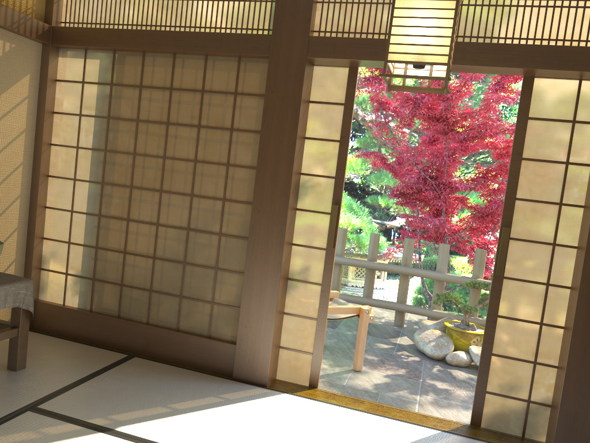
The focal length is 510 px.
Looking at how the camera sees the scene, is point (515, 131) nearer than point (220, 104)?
Yes

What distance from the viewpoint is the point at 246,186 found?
141 inches

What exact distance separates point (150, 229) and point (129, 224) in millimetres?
176

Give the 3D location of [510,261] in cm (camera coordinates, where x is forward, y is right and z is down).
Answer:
(321, 136, 25)

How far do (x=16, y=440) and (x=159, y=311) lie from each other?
4.71 feet

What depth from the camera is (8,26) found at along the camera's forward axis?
3524mm

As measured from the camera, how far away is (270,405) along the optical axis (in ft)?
10.6

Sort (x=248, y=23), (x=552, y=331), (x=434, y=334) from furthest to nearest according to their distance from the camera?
1. (x=434, y=334)
2. (x=248, y=23)
3. (x=552, y=331)

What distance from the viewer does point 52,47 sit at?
12.8ft

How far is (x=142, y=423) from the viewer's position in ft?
9.20

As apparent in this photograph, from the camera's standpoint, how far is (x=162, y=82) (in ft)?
12.3

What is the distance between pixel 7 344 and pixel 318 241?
2362 mm

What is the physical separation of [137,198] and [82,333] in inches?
45.4

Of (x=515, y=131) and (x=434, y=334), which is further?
(x=434, y=334)

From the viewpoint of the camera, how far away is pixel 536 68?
2.95m

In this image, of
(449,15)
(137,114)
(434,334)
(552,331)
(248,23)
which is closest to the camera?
(449,15)

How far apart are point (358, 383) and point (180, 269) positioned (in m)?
1.66

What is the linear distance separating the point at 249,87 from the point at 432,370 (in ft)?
9.57

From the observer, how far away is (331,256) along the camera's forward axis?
11.6 feet

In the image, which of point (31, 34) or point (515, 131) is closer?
point (515, 131)

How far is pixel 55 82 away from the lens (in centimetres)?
399

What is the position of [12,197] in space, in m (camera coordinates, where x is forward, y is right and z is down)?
(3.85, -2.13, -0.18)

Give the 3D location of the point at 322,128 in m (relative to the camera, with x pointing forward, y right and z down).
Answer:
(3.52, 0.19, -0.64)
